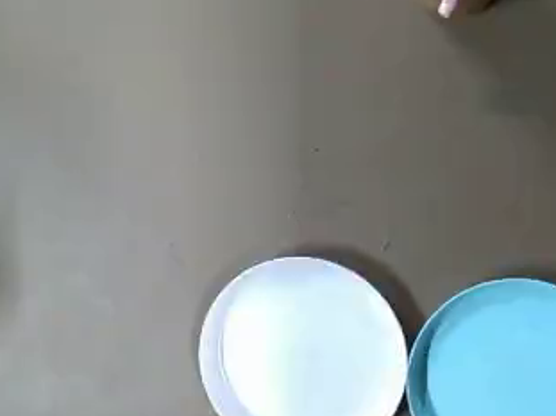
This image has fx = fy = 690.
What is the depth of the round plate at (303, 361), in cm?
61.0
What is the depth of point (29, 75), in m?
0.602
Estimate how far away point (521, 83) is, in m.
0.561
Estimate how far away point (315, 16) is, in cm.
56.8
